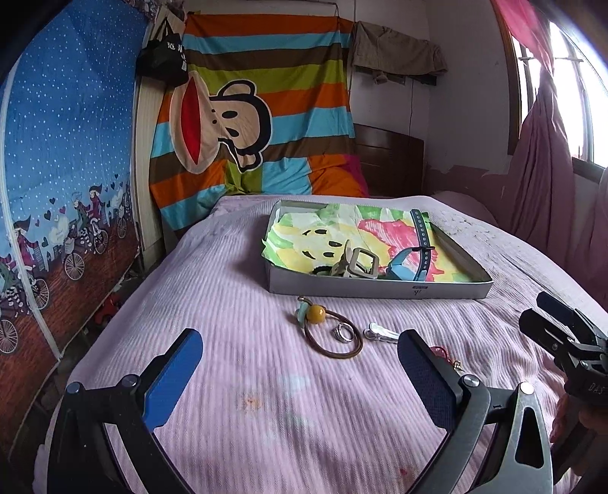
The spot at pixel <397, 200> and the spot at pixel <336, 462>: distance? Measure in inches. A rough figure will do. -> I get 24 in.
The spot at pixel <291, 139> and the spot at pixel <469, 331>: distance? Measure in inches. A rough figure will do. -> I get 56 in.
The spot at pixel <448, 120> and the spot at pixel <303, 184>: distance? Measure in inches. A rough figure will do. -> I get 50 in.
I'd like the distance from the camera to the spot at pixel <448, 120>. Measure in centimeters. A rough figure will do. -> The depth is 123 cm.
